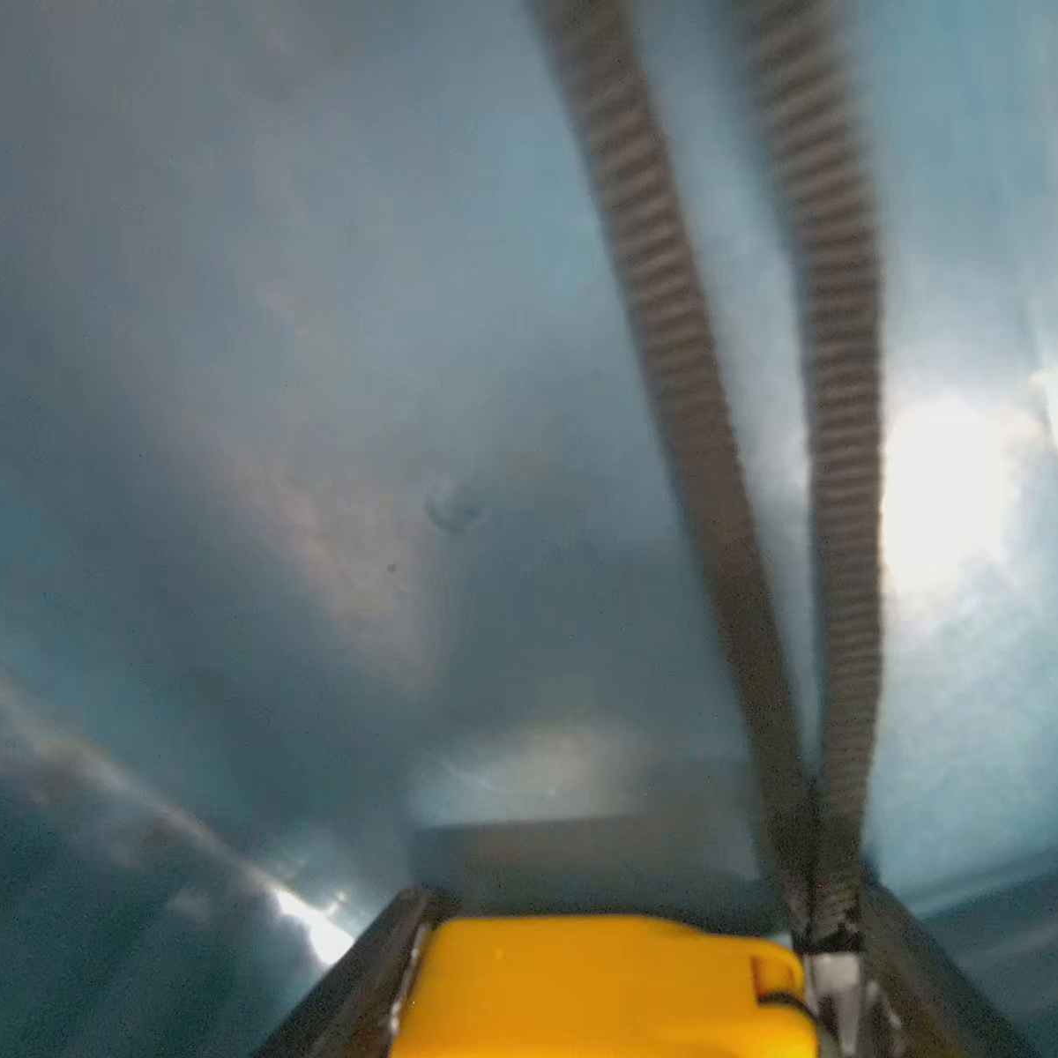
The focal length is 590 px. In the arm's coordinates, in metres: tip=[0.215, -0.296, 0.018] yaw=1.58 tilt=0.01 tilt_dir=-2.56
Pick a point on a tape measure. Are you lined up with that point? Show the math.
Tape measure: pixel (604, 989)
Where the gripper would land: (600, 892)
Gap right in the picture: about 0.000 m
Gap up in the picture: about 0.007 m (as if seen from straight overhead; perspective puts the point's pixel below the landing spot)
Picture right, in the arm's axes = (cos(yaw), sin(yaw)) = (cos(1.58), sin(1.58)) = (-0.009, 1.000)
Picture up, in the arm's axes = (-sin(yaw), cos(yaw)) = (-1.000, -0.009)
Move = gap right * picture right + gap up * picture up = 0.000 * (-0.009, 1.000) + 0.007 * (-1.000, -0.009) = (-0.007, 0.000) m
Target = tip + move = (0.215, -0.296) + (-0.007, 0.000) = (0.208, -0.296) m
Length of the move = sqrt((-0.007)^2 + 0.000^2) = 0.007 m
Lined up (within 0.02 m)? 0.007 < 0.02, so yes
